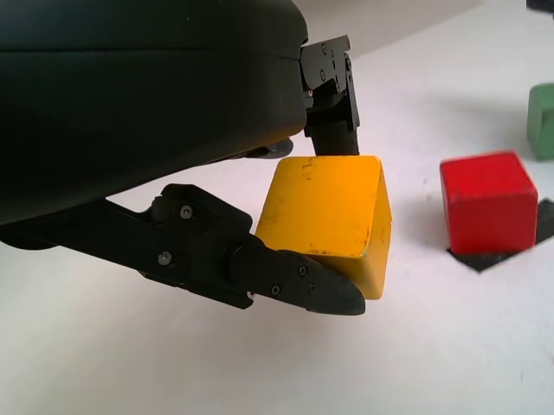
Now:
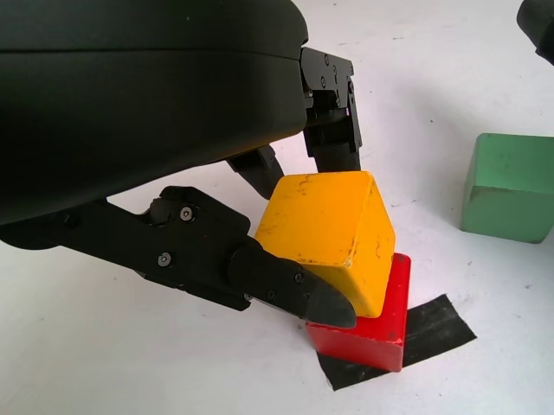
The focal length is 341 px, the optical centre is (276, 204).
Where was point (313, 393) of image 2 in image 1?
[460, 278]
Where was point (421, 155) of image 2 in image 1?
[481, 117]
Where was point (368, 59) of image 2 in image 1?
[406, 73]
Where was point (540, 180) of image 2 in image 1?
out of view
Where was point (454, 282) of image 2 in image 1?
[551, 184]
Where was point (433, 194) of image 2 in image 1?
[502, 137]
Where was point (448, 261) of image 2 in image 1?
[538, 173]
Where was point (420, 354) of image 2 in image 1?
[544, 234]
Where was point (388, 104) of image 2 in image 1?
[436, 95]
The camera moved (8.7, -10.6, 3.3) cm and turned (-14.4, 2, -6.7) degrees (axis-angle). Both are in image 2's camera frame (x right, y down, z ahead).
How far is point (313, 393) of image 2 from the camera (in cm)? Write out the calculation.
In image 1: (460, 278)
Lens distortion: small
Corrected for the turn = (460, 278) rotated by (14.4, -2, 6.7) degrees = (435, 210)
Disparity in y = 210 - 393 = -183 px
Pixels from centre = 210 - 204 = 6 px
Depth = (focal length * move down - pixels from centre * move ahead) / disparity = (341 * (-10.6) - 6 * 3.3) / (-183) = (-3614.6 - 19.8) / (-183) = -3634.4 / (-183) = 19.9 cm
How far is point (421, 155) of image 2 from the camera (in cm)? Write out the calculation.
In image 1: (481, 117)
Lens distortion: small
Corrected for the turn = (481, 117) rotated by (14.4, -2, 6.7) degrees = (498, 48)
Disparity in y = 48 - 155 = -107 px
Pixels from centre = 48 - 204 = -156 px
Depth = (focal length * move down - pixels from centre * move ahead) / disparity = (341 * (-10.6) - (-156) * 3.3) / (-107) = (-3614.6 - (-514.8)) / (-107) = -3099.8 / (-107) = 29.0 cm
